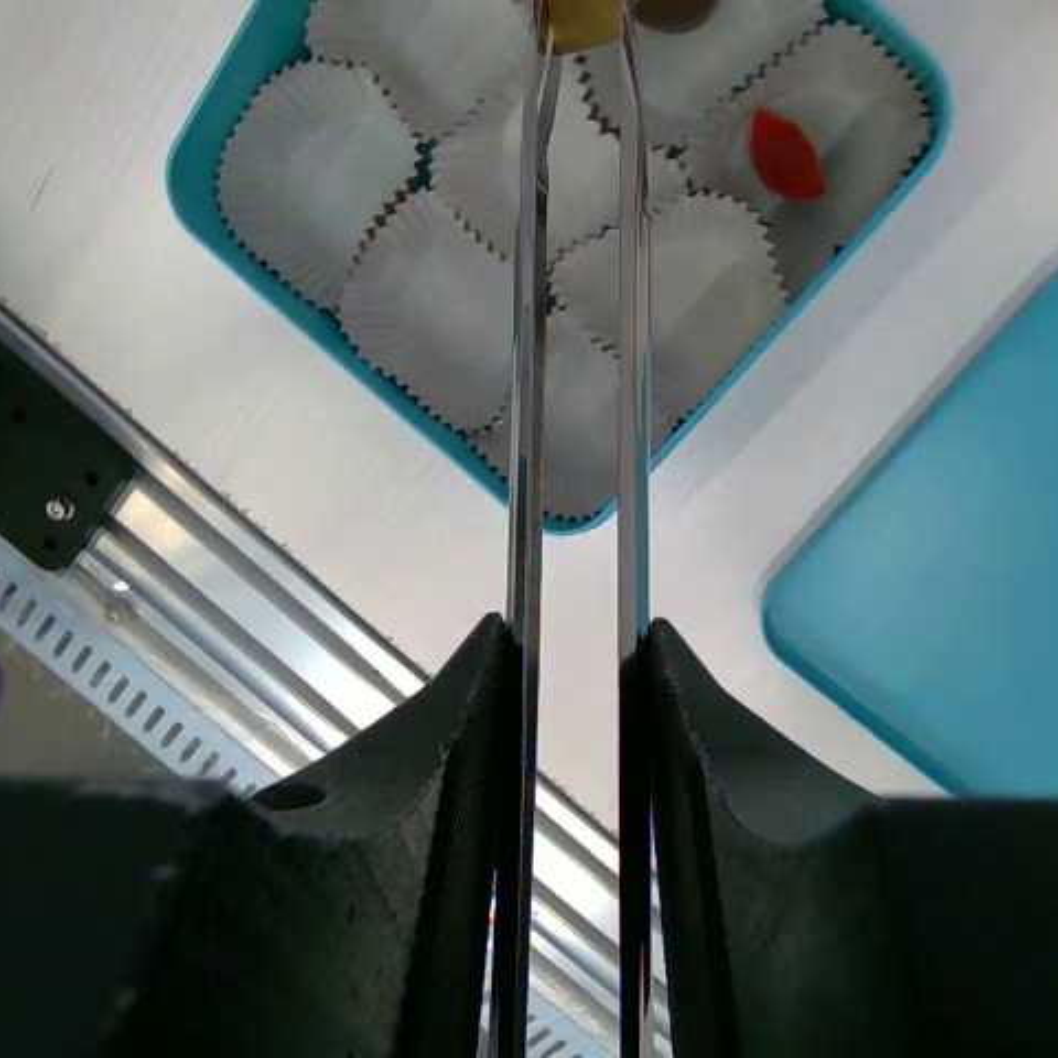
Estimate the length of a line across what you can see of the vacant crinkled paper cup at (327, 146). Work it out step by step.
True size ≈ 7.3 cm
Edge pixels: (258, 258), (370, 78)
Apparent size = sqrt((370 - 258)^2 + (258 - 78)^2) = 212 px
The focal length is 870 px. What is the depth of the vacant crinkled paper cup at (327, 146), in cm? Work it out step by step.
Depth = focal length * true size / apparent size = 870 * 7.3 / 212 = 30.0 cm
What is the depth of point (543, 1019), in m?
0.42
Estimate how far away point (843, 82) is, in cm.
27.7
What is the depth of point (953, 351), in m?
0.30
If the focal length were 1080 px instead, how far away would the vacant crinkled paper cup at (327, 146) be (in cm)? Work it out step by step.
Depth = focal length * true size / apparent size = 1080 * 7.3 / 212 = 37.2 cm
